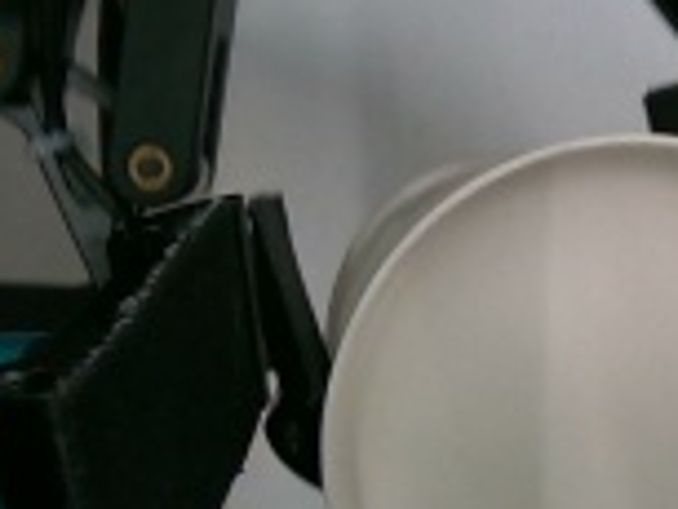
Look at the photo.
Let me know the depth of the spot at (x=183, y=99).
That's 12.3 centimetres.
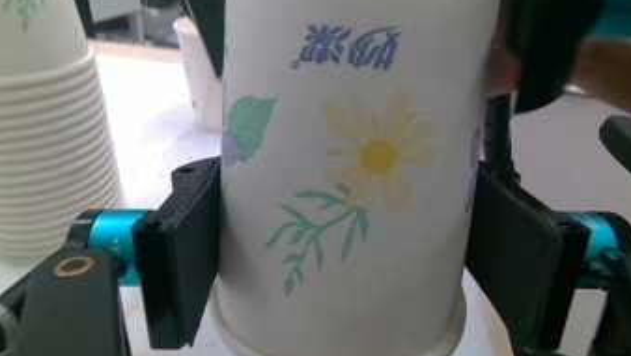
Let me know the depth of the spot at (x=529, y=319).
That's 7.7 centimetres.
